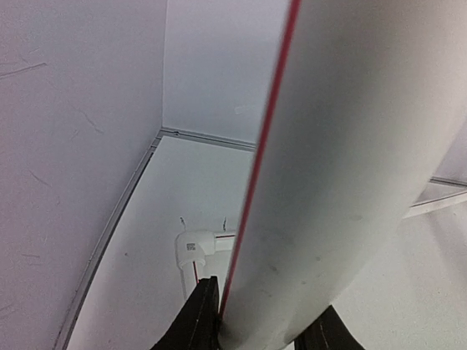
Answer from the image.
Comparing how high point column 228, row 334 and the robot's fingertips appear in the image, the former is lower.
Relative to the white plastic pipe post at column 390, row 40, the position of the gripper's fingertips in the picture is lower.
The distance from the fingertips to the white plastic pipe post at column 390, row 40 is 4 in.
